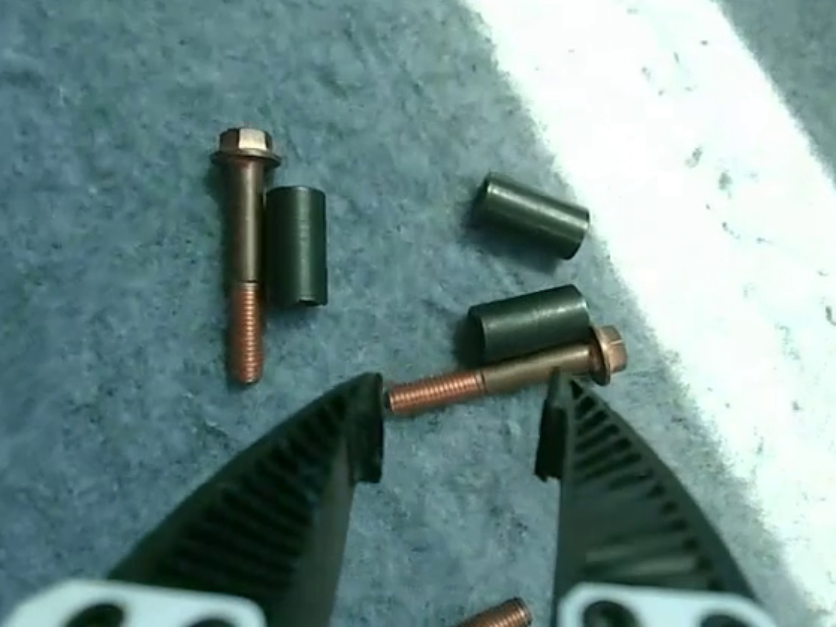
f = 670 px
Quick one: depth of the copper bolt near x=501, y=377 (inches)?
~8.1 inches
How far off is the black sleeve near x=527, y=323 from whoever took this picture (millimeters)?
~205 millimeters
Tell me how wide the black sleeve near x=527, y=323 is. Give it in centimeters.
~1.8 centimeters
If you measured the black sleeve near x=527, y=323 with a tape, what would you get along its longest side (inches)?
~1.4 inches
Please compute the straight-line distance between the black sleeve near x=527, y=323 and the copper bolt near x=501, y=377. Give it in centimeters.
~1.8 centimeters
